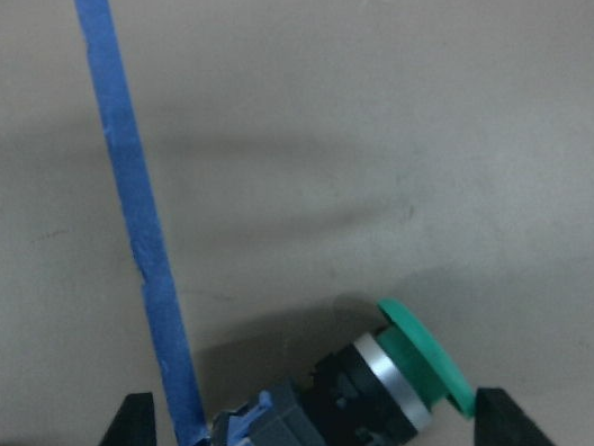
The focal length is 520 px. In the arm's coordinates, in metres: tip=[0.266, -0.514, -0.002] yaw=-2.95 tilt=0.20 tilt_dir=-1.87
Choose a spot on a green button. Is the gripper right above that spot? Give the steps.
Green button: pixel (356, 393)
Going straight down, the gripper lands at: (309, 403)
Offset right in the picture ≈ 0.011 m
Offset up in the picture ≈ 0.007 m
Picture right, in the arm's axes = (cos(yaw), sin(yaw)) = (cos(-2.95), sin(-2.95)) = (-0.982, -0.190)
Picture up, in the arm's axes = (-sin(yaw), cos(yaw)) = (0.190, -0.982)
Move = offset right × picture right + offset up × picture up = 0.011 × (-0.982, -0.190) + 0.007 × (0.190, -0.982) = (-0.009, -0.009) m
Goal = tip + move = (0.266, -0.514) + (-0.009, -0.009) = (0.257, -0.523) m
Distance to move = √((-0.009)² + (-0.009)²) = 0.013 m
Lined up (within 0.02 m)? 0.013 < 0.02, so yes
